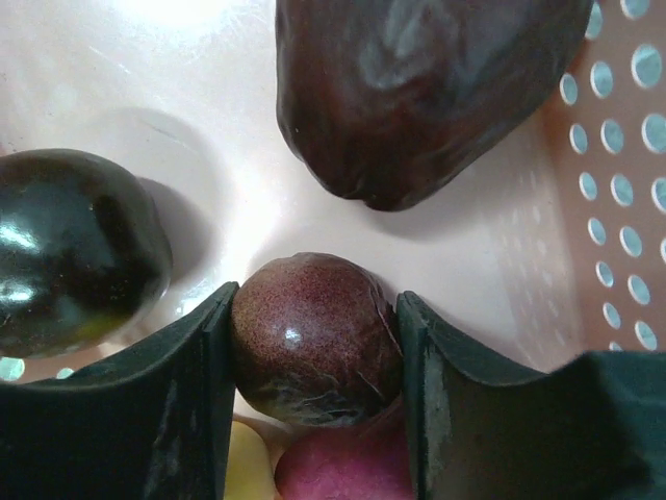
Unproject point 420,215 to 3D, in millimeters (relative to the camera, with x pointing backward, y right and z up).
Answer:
(-149, 29, 12)

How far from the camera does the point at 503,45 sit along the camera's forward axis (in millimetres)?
78

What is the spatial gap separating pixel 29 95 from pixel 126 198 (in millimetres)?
68

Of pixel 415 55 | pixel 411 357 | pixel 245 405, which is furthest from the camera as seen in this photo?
pixel 245 405

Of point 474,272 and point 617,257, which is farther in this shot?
point 474,272

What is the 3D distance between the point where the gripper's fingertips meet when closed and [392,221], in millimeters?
34

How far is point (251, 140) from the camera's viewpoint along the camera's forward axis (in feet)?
0.48

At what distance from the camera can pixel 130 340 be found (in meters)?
0.17

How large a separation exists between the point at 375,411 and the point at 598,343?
8.7cm

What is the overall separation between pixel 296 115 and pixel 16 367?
0.13 metres

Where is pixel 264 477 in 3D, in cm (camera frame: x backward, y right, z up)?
(-14.7, -2.7, -8.3)

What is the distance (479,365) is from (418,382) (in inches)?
1.38

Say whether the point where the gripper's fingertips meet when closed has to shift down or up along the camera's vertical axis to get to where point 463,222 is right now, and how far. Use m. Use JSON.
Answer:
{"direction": "up", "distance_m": 0.026}

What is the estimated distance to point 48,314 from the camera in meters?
0.11

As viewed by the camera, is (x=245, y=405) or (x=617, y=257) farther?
(x=245, y=405)

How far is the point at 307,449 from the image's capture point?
149 mm

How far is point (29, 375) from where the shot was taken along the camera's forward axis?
0.471ft

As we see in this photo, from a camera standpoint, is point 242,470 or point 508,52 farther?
point 242,470

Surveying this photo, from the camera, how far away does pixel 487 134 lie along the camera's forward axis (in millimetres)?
93

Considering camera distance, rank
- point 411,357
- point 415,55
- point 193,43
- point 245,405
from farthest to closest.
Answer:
point 245,405
point 193,43
point 411,357
point 415,55

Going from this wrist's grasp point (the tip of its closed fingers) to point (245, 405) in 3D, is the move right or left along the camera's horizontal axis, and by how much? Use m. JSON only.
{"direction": "left", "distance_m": 0.036}

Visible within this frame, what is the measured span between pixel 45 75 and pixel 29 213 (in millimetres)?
71

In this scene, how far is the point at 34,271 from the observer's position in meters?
0.11

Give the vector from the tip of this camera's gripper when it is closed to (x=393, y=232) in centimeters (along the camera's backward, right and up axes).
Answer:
(-0.1, 2.3, 2.2)

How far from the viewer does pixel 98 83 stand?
5.69 inches

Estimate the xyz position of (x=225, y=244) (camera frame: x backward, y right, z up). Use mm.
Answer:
(-155, -44, 1)

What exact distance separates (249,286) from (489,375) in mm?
76
